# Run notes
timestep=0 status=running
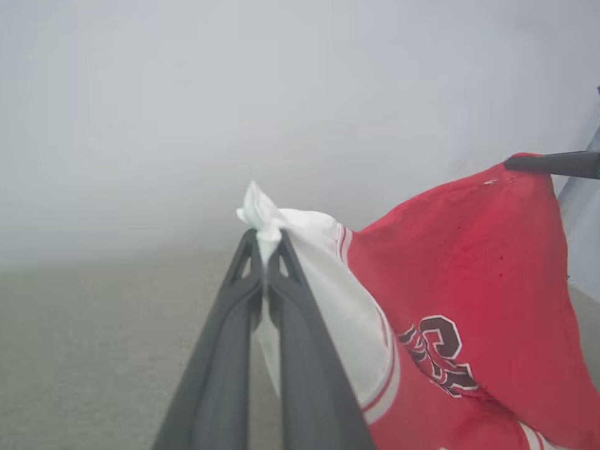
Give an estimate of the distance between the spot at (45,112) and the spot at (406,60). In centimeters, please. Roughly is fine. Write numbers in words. Sixty-nine centimetres.
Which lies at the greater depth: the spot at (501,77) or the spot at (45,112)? The spot at (501,77).
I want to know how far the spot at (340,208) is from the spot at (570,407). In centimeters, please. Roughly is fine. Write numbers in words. Fifty-three centimetres.
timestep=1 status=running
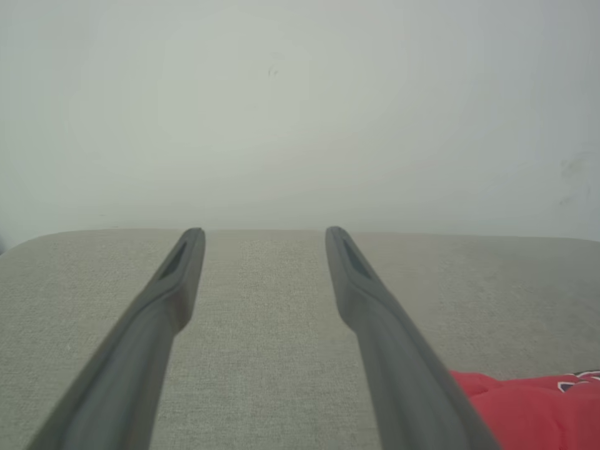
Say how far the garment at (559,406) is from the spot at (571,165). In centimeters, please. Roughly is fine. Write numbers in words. Seventy-seven centimetres.
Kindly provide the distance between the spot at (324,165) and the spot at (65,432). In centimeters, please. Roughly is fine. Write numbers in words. Sixty-five centimetres.
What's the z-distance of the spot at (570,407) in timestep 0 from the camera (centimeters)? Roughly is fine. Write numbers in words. Thirty-one centimetres.
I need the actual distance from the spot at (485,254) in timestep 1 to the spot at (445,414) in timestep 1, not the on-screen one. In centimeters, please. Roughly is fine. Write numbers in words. Fifty centimetres.
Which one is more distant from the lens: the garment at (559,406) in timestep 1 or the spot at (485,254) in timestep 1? The spot at (485,254) in timestep 1.
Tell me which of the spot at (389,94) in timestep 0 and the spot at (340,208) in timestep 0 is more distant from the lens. The spot at (340,208) in timestep 0.
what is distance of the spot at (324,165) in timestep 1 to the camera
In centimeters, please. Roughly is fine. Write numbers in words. Sixty-seven centimetres.
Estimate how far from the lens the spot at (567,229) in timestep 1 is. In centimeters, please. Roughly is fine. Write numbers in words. Eighty-two centimetres.
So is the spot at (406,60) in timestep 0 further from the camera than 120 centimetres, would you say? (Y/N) N.
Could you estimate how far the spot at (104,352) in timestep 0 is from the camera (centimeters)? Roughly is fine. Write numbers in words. Thirty-one centimetres.
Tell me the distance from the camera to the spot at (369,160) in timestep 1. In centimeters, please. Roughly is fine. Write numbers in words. Sixty-eight centimetres.
